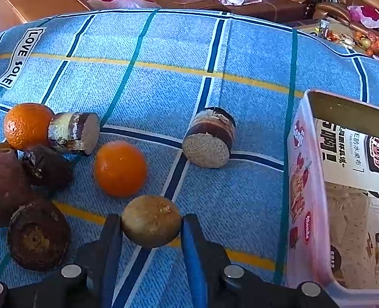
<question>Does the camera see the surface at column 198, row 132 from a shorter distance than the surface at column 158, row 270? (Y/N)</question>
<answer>N</answer>
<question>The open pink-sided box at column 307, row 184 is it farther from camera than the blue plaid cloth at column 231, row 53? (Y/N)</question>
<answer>N</answer>
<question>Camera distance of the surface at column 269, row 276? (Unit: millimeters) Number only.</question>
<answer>131</answer>
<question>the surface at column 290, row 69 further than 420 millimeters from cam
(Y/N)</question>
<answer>N</answer>
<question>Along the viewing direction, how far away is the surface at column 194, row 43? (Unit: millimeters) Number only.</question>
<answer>243</answer>
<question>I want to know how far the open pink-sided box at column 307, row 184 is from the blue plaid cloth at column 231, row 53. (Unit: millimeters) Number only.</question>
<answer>154</answer>
